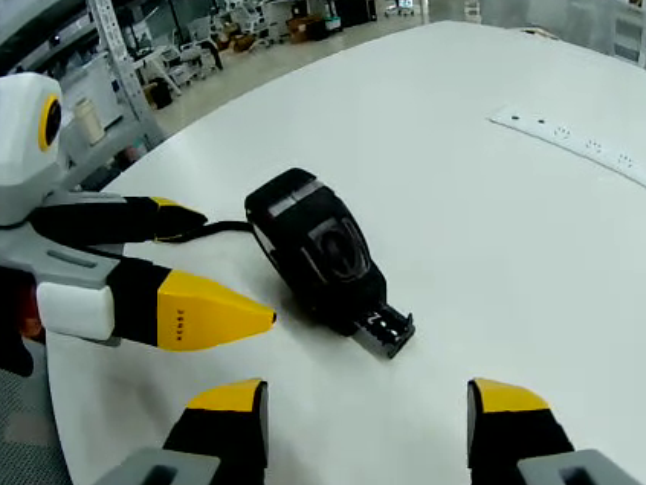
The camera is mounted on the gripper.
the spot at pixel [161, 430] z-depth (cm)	13
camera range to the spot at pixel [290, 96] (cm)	29
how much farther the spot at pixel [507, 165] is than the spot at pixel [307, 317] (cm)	4
